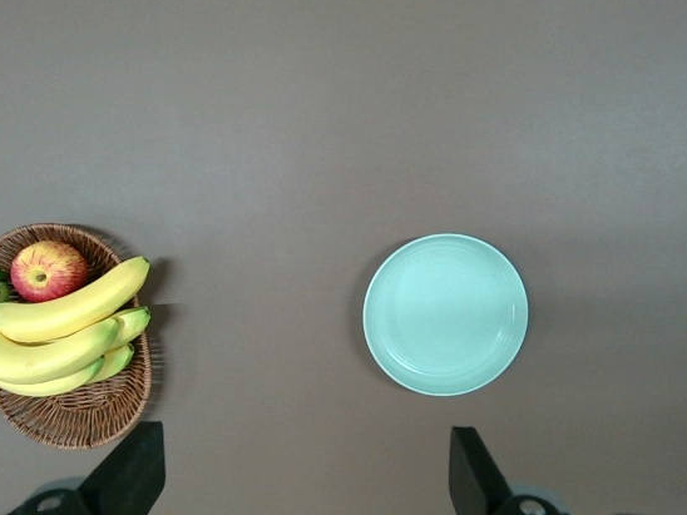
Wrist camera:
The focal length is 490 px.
Estimate how far from the lens the apple seen at (47, 270) is. Give it in m. Answer in a sentence.
I'd say 0.529 m.

Is the gap between the camera and the wicker basket seen at (73, 420) smaller than 0.42 m? (Y/N)
N

please estimate depth for the mint-green plate seen at (445, 313)
Give it in m. Tell me briefly.
0.602 m.

Say how far pixel (216, 130) is from the apple seen at (47, 270). Give it in m. Answer in a sentence.
My estimate is 0.247 m.

Pixel (577, 300) and pixel (105, 444): distance? Give it in m. Answer in a sentence.
The distance is about 0.631 m.

